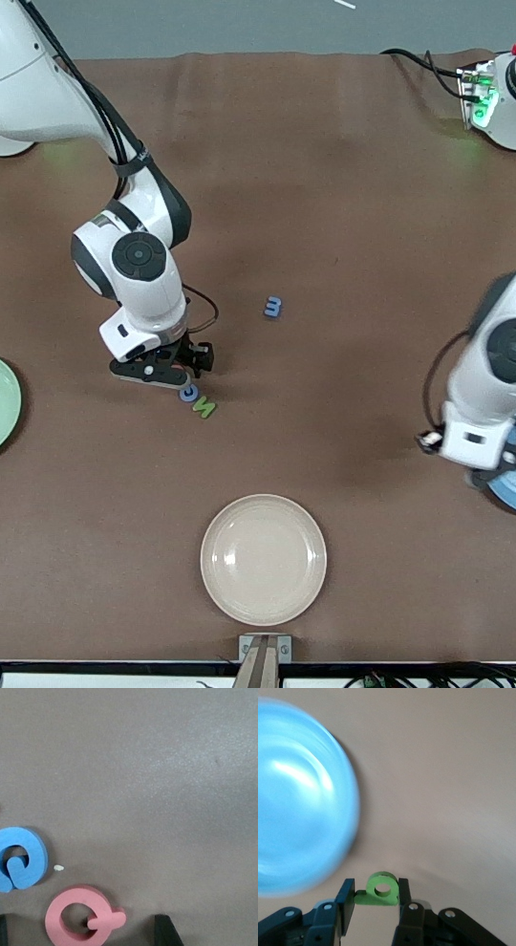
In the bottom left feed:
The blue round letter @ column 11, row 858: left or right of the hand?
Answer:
Left
